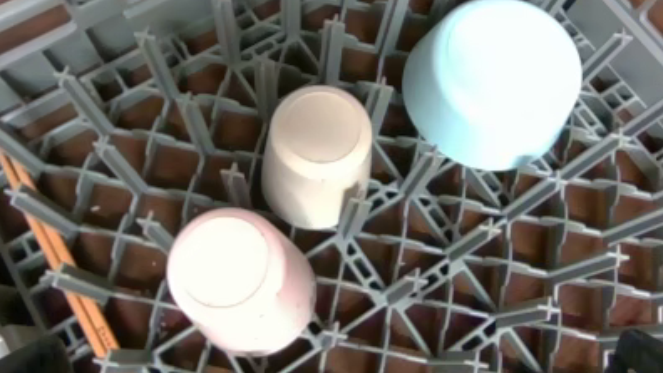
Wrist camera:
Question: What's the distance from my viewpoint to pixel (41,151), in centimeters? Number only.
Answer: 38.8

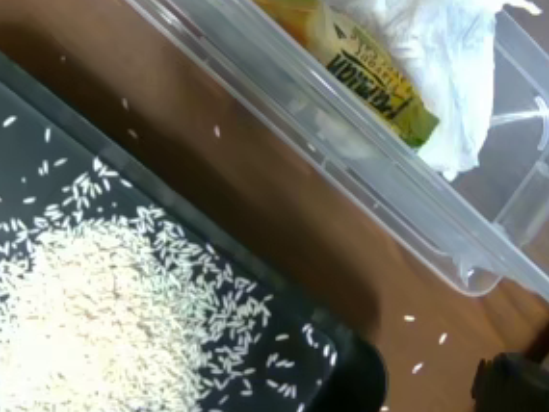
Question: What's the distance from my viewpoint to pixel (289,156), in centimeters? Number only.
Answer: 34.2

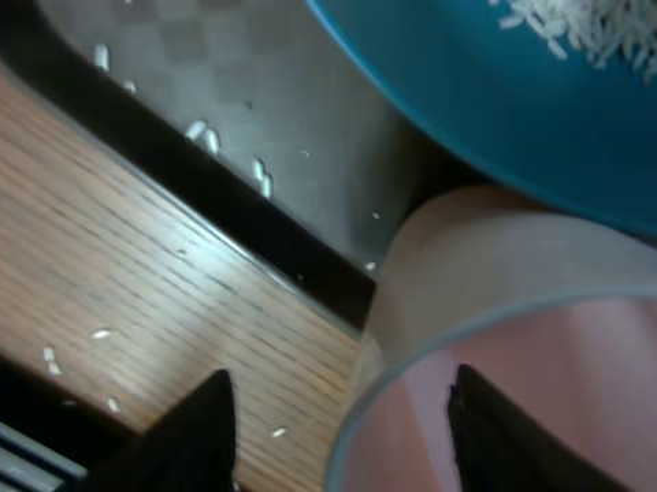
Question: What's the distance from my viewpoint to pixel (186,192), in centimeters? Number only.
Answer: 14.0

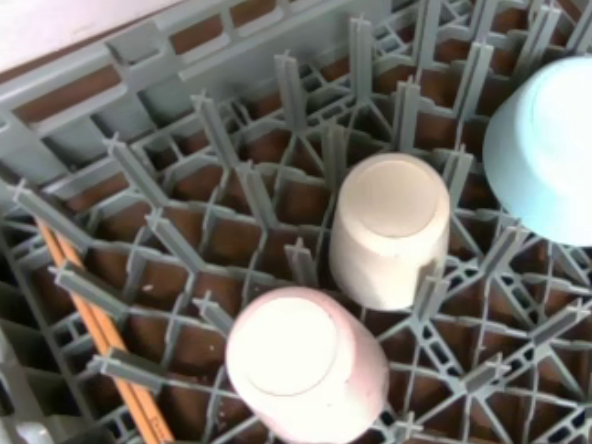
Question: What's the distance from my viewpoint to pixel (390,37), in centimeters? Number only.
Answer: 44.4

